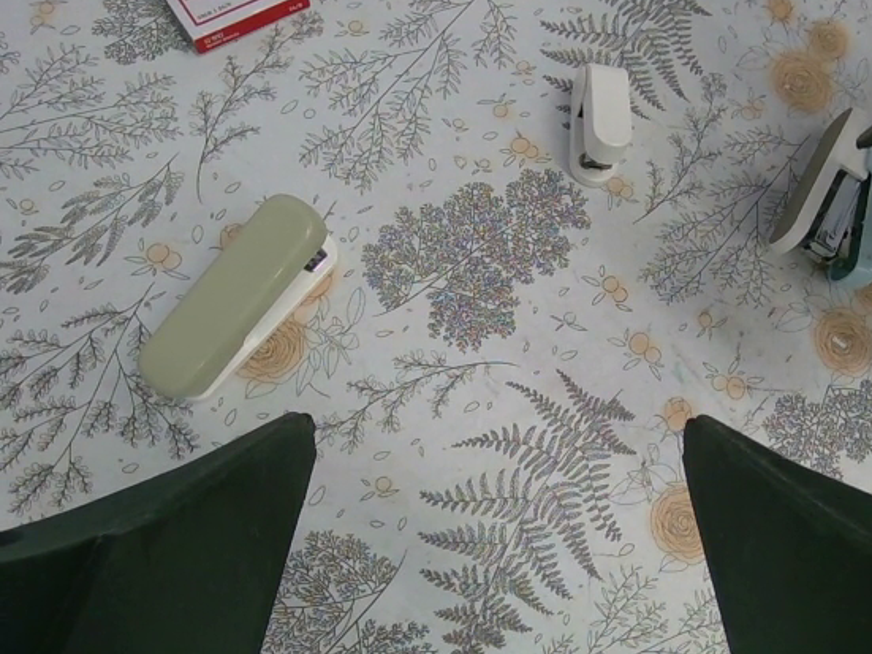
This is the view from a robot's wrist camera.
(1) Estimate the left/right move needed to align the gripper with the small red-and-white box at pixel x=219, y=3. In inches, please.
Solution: Close to 6.0 inches to the left.
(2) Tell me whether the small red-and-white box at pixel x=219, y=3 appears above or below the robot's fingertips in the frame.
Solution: The small red-and-white box at pixel x=219, y=3 appears above the robot's fingertips in the frame.
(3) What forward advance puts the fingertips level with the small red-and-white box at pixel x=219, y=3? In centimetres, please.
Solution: 27.5 centimetres forward.
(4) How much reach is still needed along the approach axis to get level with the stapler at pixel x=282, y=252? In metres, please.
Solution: 0.125 metres forward.
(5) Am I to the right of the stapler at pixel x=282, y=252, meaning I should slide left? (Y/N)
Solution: Y.
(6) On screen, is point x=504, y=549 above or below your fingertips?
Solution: Point x=504, y=549 appears below the fingertips in the image.
